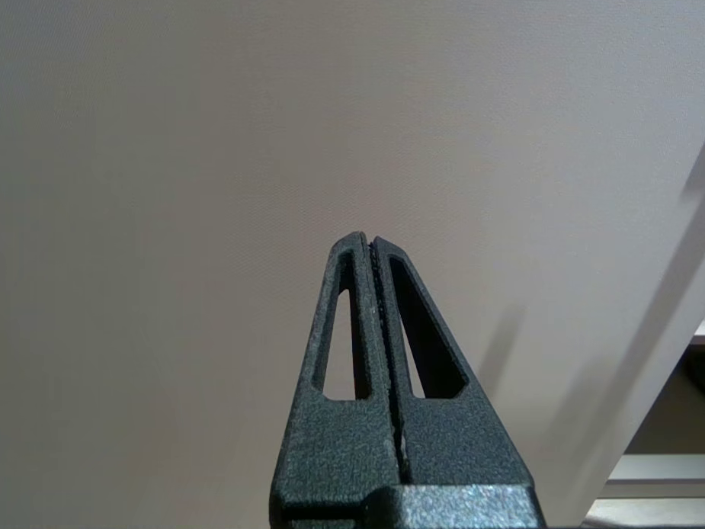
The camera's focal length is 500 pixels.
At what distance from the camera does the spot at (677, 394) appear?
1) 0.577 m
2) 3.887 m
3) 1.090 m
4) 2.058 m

3

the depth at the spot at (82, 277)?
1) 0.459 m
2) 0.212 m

1

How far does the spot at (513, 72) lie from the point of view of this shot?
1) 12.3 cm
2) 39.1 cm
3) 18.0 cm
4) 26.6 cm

2

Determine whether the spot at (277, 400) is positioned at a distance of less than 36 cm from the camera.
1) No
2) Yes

1

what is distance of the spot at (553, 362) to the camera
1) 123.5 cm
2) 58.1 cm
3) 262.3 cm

2

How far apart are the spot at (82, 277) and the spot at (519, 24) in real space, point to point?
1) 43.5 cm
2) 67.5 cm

1

